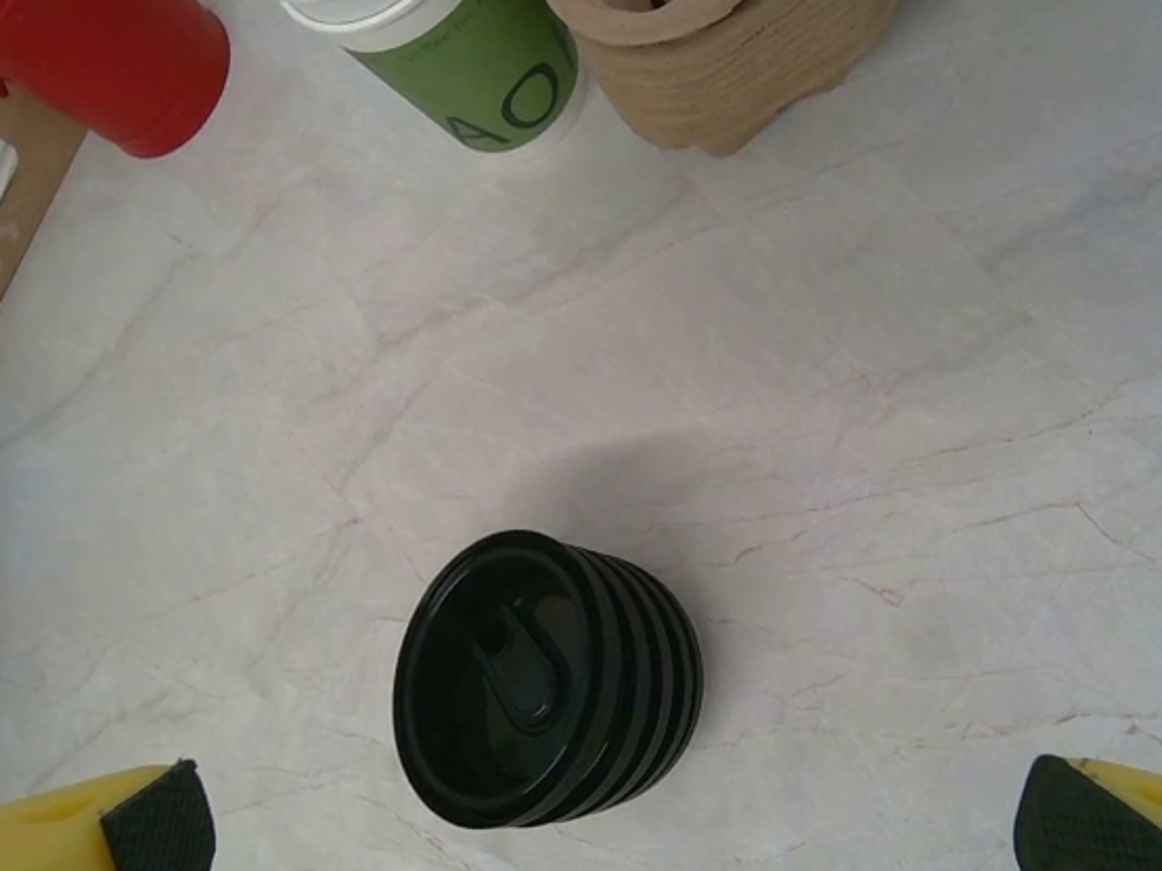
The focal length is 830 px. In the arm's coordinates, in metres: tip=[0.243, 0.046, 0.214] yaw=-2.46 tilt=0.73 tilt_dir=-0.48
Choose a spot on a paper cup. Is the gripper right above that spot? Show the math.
Paper cup: pixel (480, 61)
Going straight down, the gripper lands at: (810, 706)
Error right in the picture ≈ -0.094 m
Error up in the picture ≈ 0.228 m
Picture right, in the arm's axes = (cos(yaw), sin(yaw)) = (cos(-2.46), sin(-2.46)) = (-0.777, -0.630)
Picture up, in the arm's axes = (-sin(yaw), cos(yaw)) = (0.630, -0.777)
Move = error right * picture right + error up * picture up = -0.094 * (-0.777, -0.630) + 0.228 * (0.630, -0.777) = (0.217, -0.118) m
Target = tip + move = (0.243, 0.046) + (0.217, -0.118) = (0.460, -0.072) m
Length of the move = sqrt(0.217^2 + (-0.118)^2) = 0.247 m
Lined up (within 0.02 m)? 0.247 >= 0.02, so no
